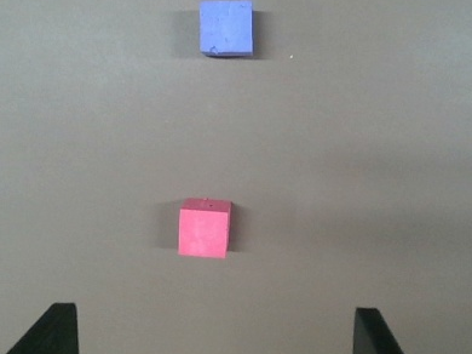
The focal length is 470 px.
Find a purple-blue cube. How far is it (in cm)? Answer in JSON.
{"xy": [224, 18], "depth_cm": 54.5}
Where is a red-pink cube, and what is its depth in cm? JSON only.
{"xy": [206, 218], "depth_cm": 57.8}
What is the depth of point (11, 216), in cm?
64.3
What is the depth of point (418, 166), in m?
0.624
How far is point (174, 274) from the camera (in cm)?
65.1
